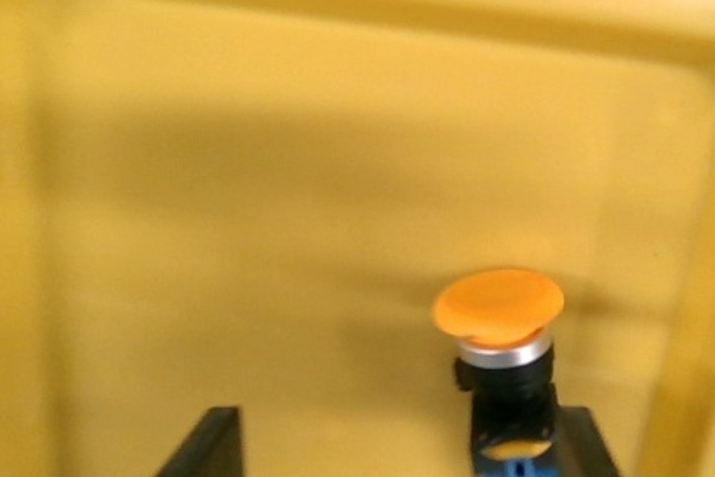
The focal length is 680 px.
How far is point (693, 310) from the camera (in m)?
0.219
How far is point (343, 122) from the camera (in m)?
0.215
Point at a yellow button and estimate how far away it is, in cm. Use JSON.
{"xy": [500, 307], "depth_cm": 20.1}
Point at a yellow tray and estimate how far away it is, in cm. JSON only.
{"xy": [202, 150], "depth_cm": 22.0}
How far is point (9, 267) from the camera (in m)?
0.225
